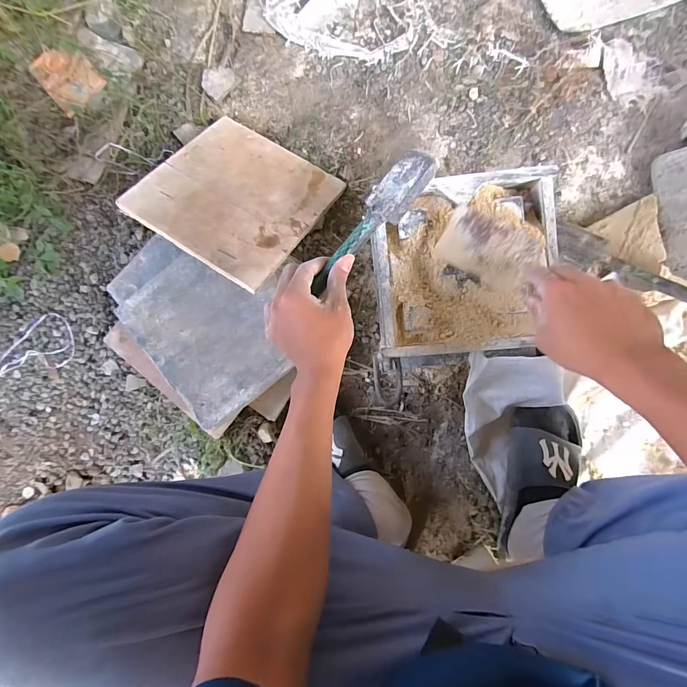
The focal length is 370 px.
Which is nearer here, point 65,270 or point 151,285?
point 151,285

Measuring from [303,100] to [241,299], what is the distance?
1.203 ft

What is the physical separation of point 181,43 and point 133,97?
4.91 inches

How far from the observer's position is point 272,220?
0.56 meters

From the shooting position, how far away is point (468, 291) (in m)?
0.48

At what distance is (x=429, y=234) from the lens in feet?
1.59

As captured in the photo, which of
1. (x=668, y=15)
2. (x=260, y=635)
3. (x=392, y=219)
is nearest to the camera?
(x=260, y=635)

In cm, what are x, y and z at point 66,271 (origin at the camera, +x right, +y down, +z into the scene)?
(-48.3, -12.5, 64.7)

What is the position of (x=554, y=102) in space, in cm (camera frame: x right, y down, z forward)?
(33.8, -38.6, 59.4)

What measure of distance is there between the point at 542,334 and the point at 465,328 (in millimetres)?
111

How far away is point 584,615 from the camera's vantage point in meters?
0.33

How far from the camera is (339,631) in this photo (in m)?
0.36

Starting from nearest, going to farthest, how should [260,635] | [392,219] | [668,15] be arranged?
1. [260,635]
2. [392,219]
3. [668,15]

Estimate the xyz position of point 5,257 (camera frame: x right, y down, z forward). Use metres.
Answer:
(-0.563, -0.143, 0.618)

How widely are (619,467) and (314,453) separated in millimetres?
525

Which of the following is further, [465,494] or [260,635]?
[465,494]

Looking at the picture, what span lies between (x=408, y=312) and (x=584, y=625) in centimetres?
35.3

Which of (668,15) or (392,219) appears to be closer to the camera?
(392,219)

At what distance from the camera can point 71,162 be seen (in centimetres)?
63.5

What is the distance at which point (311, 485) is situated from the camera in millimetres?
334

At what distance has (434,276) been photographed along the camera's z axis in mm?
492

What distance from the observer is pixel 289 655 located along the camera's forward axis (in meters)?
0.28

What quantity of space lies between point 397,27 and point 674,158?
1.560 feet
